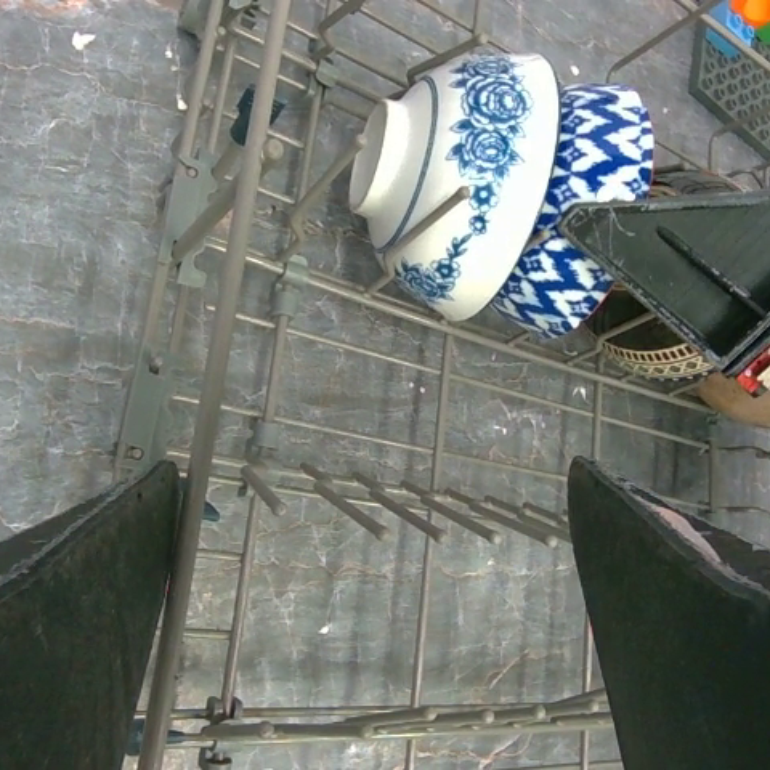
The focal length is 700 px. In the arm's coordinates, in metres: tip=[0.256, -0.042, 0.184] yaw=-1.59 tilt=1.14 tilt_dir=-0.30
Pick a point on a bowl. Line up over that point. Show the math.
Bowl: pixel (466, 135)
Where the gripper would land: (160, 495)
Offset right in the image ≈ 0.076 m
Offset up in the image ≈ 0.130 m
Image right, in the arm's axes = (cos(yaw), sin(yaw)) = (cos(-1.59), sin(-1.59)) = (-0.019, -1.000)
Image up, in the arm's axes = (-sin(yaw), cos(yaw)) = (1.000, -0.019)
Move = offset right × image right + offset up × image up = 0.076 × (-0.019, -1.000) + 0.130 × (1.000, -0.019) = (0.129, -0.078) m
New position = tip + move = (0.256, -0.042) + (0.129, -0.078) = (0.385, -0.120) m
Length of the move = √(0.129² + (-0.078)²) = 0.151 m
Already lined up (within 0.02 m)? 0.151 ≥ 0.02, so no
